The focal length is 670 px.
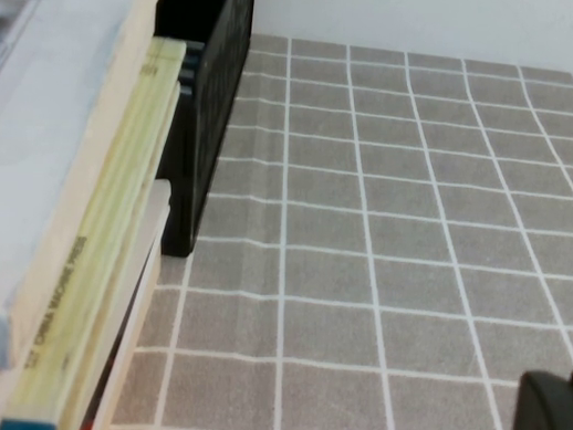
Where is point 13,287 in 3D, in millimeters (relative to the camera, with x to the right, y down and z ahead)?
(-52, 14, 129)

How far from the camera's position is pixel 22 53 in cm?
18.4

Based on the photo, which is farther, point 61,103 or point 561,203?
point 561,203

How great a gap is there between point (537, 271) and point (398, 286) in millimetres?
87

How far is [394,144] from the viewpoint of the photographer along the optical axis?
470mm

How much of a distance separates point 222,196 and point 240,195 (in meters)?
0.011

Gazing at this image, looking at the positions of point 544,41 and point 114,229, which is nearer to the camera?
point 114,229

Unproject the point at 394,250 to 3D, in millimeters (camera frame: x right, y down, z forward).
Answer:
(61, 20, 379)

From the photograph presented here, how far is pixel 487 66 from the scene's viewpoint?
0.585 meters

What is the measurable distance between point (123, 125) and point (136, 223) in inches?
1.57

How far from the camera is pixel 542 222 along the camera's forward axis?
41.9 cm

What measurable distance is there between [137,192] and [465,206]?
10.76 inches

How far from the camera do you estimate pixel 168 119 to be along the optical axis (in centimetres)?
24.5

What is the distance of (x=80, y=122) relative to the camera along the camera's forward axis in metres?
0.166

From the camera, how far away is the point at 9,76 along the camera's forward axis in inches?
6.90

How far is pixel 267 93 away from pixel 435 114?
128 mm

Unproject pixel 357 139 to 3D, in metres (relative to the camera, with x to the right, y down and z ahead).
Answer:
(0.050, -0.052, 0.469)

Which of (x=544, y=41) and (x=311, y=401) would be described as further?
(x=544, y=41)

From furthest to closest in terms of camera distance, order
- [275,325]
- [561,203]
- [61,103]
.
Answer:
[561,203], [275,325], [61,103]

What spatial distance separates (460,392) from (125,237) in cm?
18.8

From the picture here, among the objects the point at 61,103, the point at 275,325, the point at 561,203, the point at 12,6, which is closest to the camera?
the point at 61,103

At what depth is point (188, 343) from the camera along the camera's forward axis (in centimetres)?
30.6

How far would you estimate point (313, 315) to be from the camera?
0.331 meters
